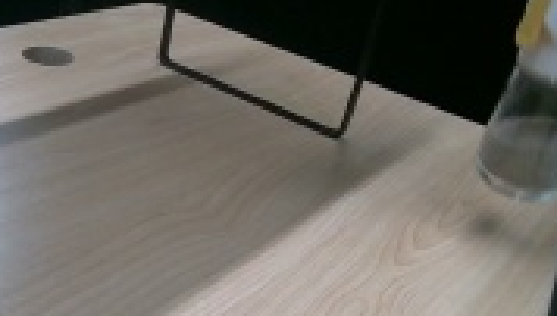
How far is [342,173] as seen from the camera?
2.280 feet

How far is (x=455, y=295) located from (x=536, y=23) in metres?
0.205

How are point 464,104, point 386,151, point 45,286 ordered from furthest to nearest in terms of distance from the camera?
1. point 464,104
2. point 386,151
3. point 45,286

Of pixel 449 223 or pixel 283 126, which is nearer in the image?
pixel 449 223

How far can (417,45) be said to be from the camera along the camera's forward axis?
49.50 inches

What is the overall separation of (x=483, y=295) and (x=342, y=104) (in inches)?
15.48

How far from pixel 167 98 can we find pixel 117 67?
116 millimetres

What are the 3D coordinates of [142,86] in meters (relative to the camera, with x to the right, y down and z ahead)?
(-0.164, -0.087, 0.811)

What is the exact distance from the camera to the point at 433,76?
1256 millimetres

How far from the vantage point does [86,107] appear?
709 mm

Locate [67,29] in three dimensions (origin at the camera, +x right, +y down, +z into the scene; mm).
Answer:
(-303, -186, 960)

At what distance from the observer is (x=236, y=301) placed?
459 mm

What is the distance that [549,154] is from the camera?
1.848 ft

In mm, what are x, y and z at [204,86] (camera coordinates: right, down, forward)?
(-93, -89, 855)

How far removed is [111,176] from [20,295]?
191 millimetres

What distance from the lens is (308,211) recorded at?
0.605 metres

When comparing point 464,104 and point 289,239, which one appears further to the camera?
point 464,104

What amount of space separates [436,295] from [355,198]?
14.3 cm

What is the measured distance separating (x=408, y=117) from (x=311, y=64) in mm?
197

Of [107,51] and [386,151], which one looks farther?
[107,51]

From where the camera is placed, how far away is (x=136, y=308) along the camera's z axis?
427 millimetres

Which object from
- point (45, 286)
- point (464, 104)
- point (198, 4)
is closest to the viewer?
point (45, 286)

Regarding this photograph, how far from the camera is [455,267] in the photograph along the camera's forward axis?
572mm
